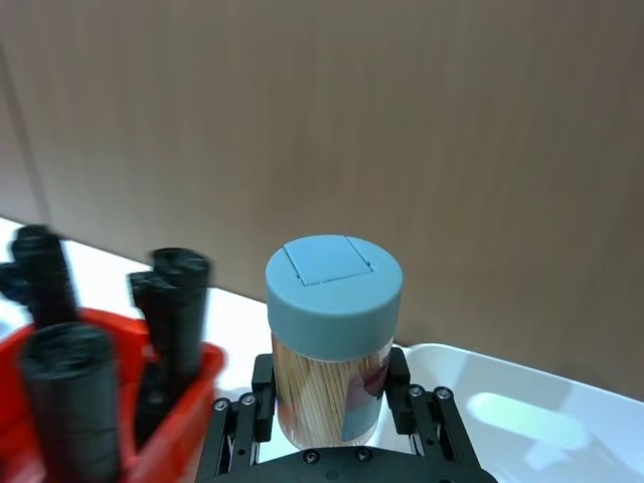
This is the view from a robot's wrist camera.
Which is the more faraway one, the spot at pixel (x=599, y=157) or the spot at pixel (x=164, y=210)?
The spot at pixel (x=164, y=210)

how far away is the spot at pixel (x=431, y=44) from the camera in this shot
317mm

I'm checking: the spot at pixel (x=359, y=167) further than 900mm from the camera? Yes or no?
No

depth of the spot at pixel (x=331, y=426)
138mm

